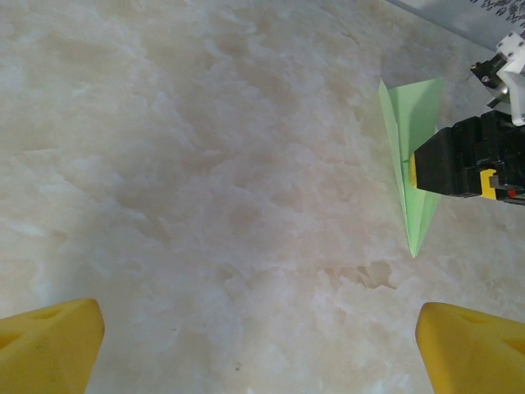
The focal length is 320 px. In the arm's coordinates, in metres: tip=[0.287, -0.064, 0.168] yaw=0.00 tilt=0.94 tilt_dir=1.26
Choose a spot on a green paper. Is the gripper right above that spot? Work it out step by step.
Green paper: at (411, 106)
Going straight down, the gripper lands at: (173, 332)
Error right in the picture ≈ 0.250 m
Error up in the picture ≈ 0.257 m
Picture right, in the arm's axes = (cos(yaw), sin(yaw)) = (cos(0.00), sin(0.00)) = (1.000, 0.000)
Picture up, in the arm's axes = (-sin(yaw), cos(yaw)) = (0.000, 1.000)
Move = error right · picture right + error up · picture up = 0.250 · (1.000, 0.000) + 0.257 · (0.000, 1.000) = (0.250, 0.257) m
New position = tip + move = (0.287, -0.064) + (0.250, 0.257) = (0.537, 0.193) m
Length of the move = √(0.250² + 0.257²) = 0.359 m
Lined up (within 0.02 m)? 0.359 ≥ 0.02, so no
